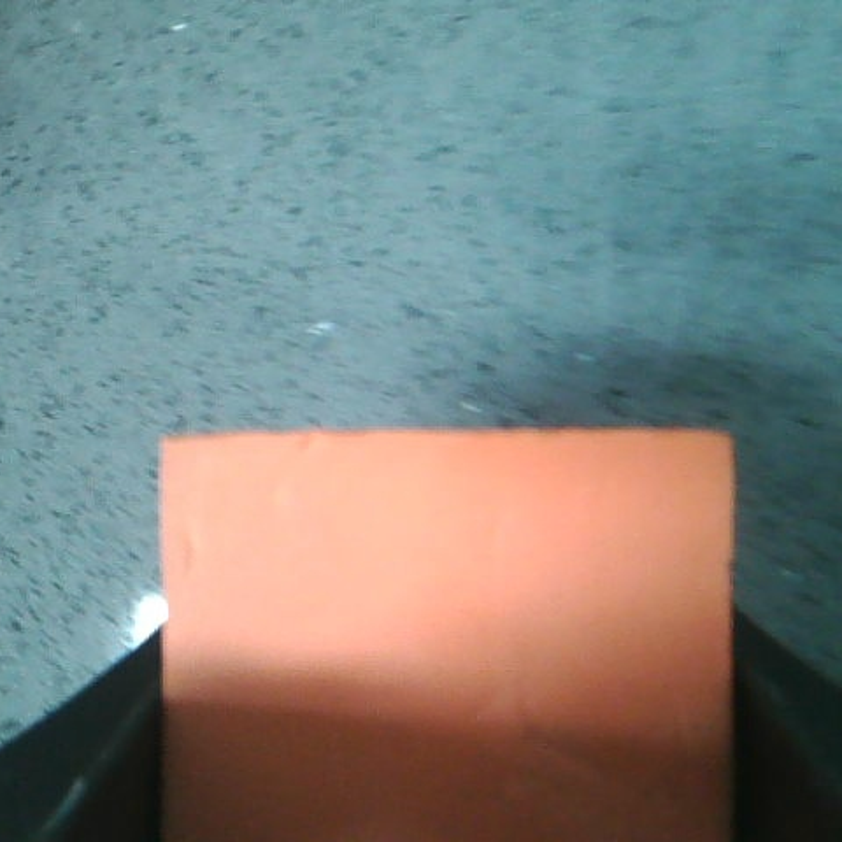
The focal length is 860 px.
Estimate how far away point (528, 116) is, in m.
0.221
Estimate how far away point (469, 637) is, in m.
0.087
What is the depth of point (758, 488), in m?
0.200
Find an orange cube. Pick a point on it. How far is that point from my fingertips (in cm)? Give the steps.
Where the fingertips would meet: at (465, 637), depth ~ 11.7 cm
Orange cube: at (444, 614), depth ~ 8.7 cm
Ahead = object depth - fingertip depth = 8.7 - 11.7 = -3.0 cm
Right of the fingertips ~ -0.3 cm
Down from the fingertips ~ -1.0 cm
Straight-line distance = sqrt(ahead**2 + right**2 + down**2) = sqrt((-3.0)**2 + (-0.3)**2 + (-1.0)**2) = 3.2 cm
